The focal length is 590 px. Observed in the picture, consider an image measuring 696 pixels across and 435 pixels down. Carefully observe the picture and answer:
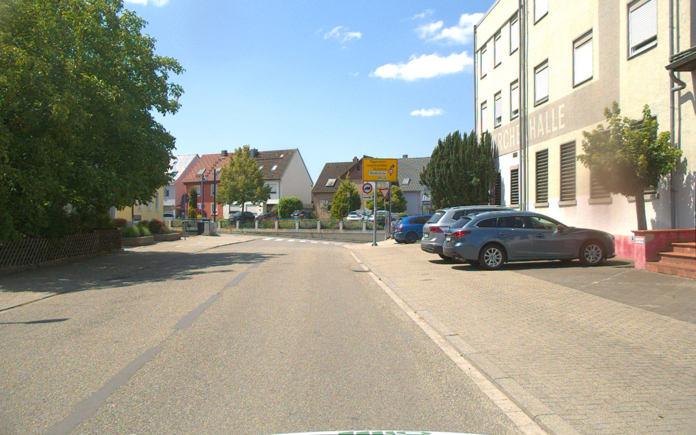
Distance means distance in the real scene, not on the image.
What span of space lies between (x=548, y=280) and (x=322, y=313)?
600 centimetres

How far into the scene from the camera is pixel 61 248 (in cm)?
1964

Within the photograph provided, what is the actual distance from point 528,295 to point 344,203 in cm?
6724

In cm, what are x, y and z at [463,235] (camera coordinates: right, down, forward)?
(294, 56, 1563)

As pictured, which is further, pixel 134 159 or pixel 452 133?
pixel 452 133

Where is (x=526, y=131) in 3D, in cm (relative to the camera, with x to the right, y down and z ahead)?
(748, -342, 2530)

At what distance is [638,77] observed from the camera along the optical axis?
1674cm

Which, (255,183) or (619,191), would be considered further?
(255,183)

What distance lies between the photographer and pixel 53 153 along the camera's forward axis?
19459mm

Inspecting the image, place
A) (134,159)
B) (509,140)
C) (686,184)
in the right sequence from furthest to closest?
1. (509,140)
2. (134,159)
3. (686,184)

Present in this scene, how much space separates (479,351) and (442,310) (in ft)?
9.09

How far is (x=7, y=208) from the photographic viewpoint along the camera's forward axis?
16.2 meters

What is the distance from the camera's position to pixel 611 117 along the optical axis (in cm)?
1514

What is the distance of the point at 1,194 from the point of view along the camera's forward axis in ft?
49.7

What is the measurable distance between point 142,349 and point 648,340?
5922mm

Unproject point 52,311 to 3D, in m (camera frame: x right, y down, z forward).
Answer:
(-5.23, 1.62, 10.15)

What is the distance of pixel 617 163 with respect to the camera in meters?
14.5

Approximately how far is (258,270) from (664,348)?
11.5 meters

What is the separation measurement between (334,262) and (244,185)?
161ft

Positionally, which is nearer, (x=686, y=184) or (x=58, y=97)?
(x=686, y=184)

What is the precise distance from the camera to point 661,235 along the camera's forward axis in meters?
13.6

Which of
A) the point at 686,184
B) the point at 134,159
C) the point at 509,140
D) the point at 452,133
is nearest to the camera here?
the point at 686,184

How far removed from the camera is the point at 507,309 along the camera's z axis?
9.30 metres
